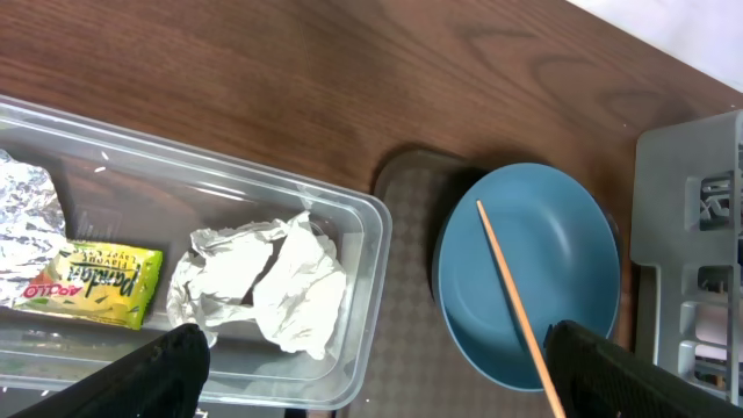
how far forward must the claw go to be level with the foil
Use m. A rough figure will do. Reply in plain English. Along the tool axis, the foil sits beyond the tool tip by 0.15 meters.
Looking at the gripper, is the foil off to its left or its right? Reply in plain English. To grasp the foil, the jaws have to slide left.
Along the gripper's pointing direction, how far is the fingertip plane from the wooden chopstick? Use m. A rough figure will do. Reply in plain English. The approach-axis offset between the TCP and the wooden chopstick is 0.18 meters.
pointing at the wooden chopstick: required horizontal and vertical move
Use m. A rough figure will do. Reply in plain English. Depth aside, aligning with the wooden chopstick needs a move of 0.14 meters right and 0.19 meters down.
